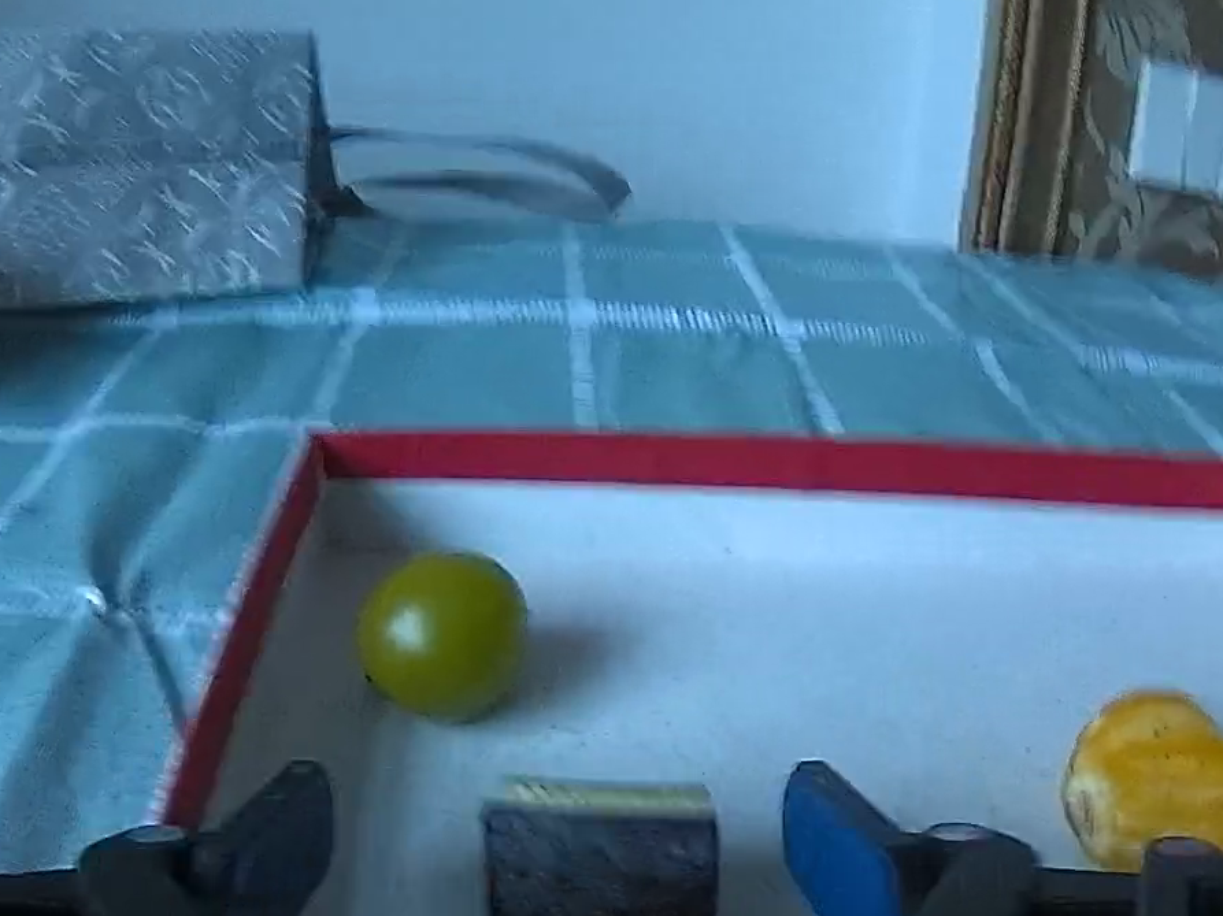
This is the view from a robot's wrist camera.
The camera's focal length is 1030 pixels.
If the green tomato at pixel (445, 620) stays put and the yellow fruit at pixel (1153, 770) is nudged so they touch, which way is the yellow fruit at pixel (1153, 770) nudged, left or right, as the camera sees it? Return JSON.
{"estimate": "left"}
If a push sent the yellow fruit at pixel (1153, 770) sliding away from the green tomato at pixel (445, 620), which direction would it head from the camera's viewpoint, right or left? Return JSON.
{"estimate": "right"}
